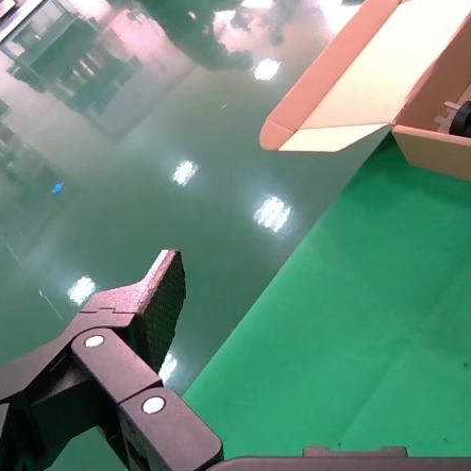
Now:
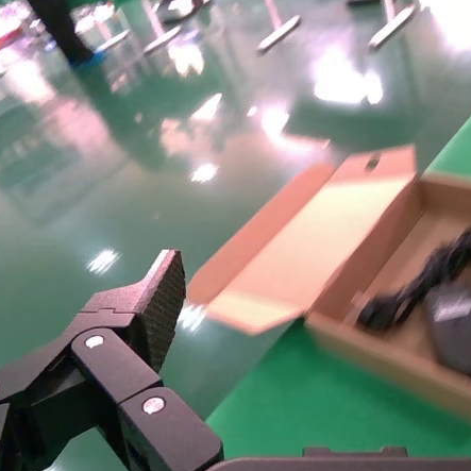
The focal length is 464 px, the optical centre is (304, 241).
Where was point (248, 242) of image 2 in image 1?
[318, 81]
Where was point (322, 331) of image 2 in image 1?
[413, 136]
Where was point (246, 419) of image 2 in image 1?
[335, 244]
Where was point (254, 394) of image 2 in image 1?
[342, 221]
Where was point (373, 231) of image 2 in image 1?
[463, 26]
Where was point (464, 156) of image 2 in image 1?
out of view
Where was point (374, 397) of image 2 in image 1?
out of view
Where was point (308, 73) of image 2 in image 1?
out of view
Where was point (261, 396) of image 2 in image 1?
[348, 221]
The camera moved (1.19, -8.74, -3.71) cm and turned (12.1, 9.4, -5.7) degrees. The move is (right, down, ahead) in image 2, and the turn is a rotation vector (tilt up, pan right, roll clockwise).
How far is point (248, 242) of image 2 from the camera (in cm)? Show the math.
Same point in image 1: (318, 81)
Lens distortion: small
Without the rotation = (318, 81) rotated by (-12.1, -9.4, 5.7) degrees = (253, 182)
Disparity in y = 182 - 242 = -60 px
Pixels from centre = 182 - 241 = -59 px
Depth = (focal length * move down - pixels from centre * move ahead) / disparity = (464 * (-8.74) - (-59) * (-3.71)) / (-60) = (-4055.36 - 218.89) / (-60) = -4274.25 / (-60) = 71.2 cm
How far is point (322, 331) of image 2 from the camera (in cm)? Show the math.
Same point in image 1: (413, 136)
Lens distortion: small
Without the rotation = (413, 136) rotated by (-12.1, -9.4, 5.7) degrees = (338, 244)
Disparity in y = 244 - 331 = -87 px
Pixels from centre = 244 - 241 = 3 px
Depth = (focal length * move down - pixels from centre * move ahead) / disparity = (464 * (-8.74) - 3 * (-3.71)) / (-87) = (-4055.36 - (-11.13)) / (-87) = -4044.23 / (-87) = 46.5 cm
